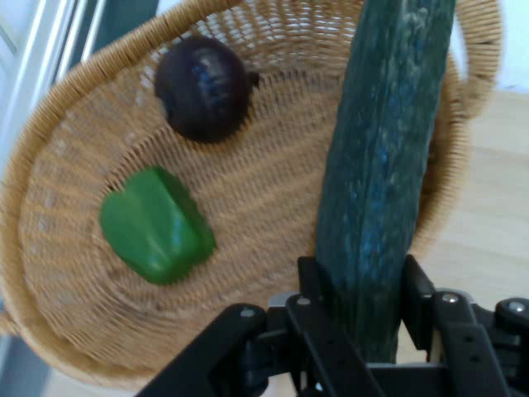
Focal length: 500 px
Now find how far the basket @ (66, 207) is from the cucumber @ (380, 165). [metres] It comes to 0.35 m.
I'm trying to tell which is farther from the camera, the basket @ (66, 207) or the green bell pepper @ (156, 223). The basket is deeper.
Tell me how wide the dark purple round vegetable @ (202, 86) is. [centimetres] 7 cm or so.
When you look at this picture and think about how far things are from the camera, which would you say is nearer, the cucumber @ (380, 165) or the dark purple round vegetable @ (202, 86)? The cucumber is nearer the lens.
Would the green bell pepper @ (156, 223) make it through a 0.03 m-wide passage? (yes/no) no
